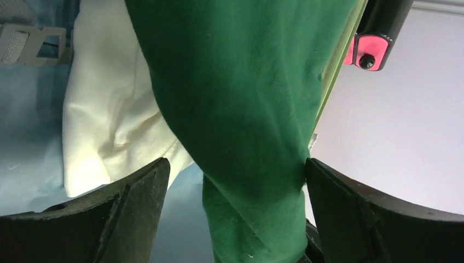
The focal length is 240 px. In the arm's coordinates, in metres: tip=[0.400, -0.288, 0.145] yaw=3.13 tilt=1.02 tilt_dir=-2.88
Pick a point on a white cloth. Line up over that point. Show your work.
White cloth: at (118, 135)
Where the gripper would land: (176, 135)
Error right in the image ~ -0.028 m
Error up in the image ~ 0.009 m
Image right, in the arm's axes = (cos(yaw), sin(yaw)) = (cos(3.13), sin(3.13)) = (-1.000, 0.012)
Image up, in the arm's axes = (-sin(yaw), cos(yaw)) = (-0.012, -1.000)
Move = error right * image right + error up * image up = -0.028 * (-1.000, 0.012) + 0.009 * (-0.012, -1.000) = (0.028, -0.009) m
Target = tip + move = (0.400, -0.288) + (0.028, -0.009) = (0.428, -0.297) m
Length of the move = sqrt(0.028**2 + (-0.009)**2) = 0.029 m
Already lined up (within 0.02 m)? 0.029 >= 0.02, so no
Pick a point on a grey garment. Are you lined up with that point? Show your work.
Grey garment: at (33, 85)
Where the gripper would land: (176, 135)
Error right in the image ~ -0.046 m
Error up in the image ~ 0.041 m
Image right, in the arm's axes = (cos(yaw), sin(yaw)) = (cos(3.13), sin(3.13)) = (-1.000, 0.012)
Image up, in the arm's axes = (-sin(yaw), cos(yaw)) = (-0.012, -1.000)
Move = error right * image right + error up * image up = -0.046 * (-1.000, 0.012) + 0.041 * (-0.012, -1.000) = (0.046, -0.042) m
Target = tip + move = (0.400, -0.288) + (0.046, -0.042) = (0.446, -0.330) m
Length of the move = sqrt(0.046**2 + (-0.042)**2) = 0.062 m
Lined up (within 0.02 m)? 0.062 >= 0.02, so no
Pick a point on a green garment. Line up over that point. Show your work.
Green garment: at (237, 52)
Where the gripper would land: (176, 135)
Error right in the image ~ -0.001 m
Error up in the image ~ 0.070 m
Image right, in the arm's axes = (cos(yaw), sin(yaw)) = (cos(3.13), sin(3.13)) = (-1.000, 0.012)
Image up, in the arm's axes = (-sin(yaw), cos(yaw)) = (-0.012, -1.000)
Move = error right * image right + error up * image up = -0.001 * (-1.000, 0.012) + 0.070 * (-0.012, -1.000) = (0.000, -0.070) m
Target = tip + move = (0.400, -0.288) + (0.000, -0.070) = (0.400, -0.358) m
Length of the move = sqrt(0.000**2 + (-0.070)**2) = 0.070 m
Already lined up (within 0.02 m)? 0.070 >= 0.02, so no
